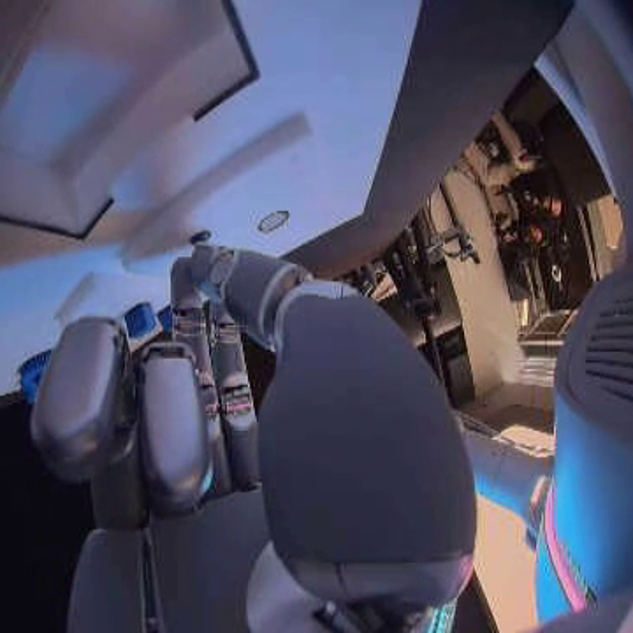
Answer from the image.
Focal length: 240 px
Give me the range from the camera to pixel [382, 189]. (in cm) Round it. around 21 cm
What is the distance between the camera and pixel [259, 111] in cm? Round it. around 8 cm
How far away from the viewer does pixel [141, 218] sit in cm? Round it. around 9 cm
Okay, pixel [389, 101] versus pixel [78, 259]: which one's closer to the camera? pixel [78, 259]
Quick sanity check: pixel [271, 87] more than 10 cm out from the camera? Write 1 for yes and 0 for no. 0
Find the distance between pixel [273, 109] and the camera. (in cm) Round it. around 8 cm
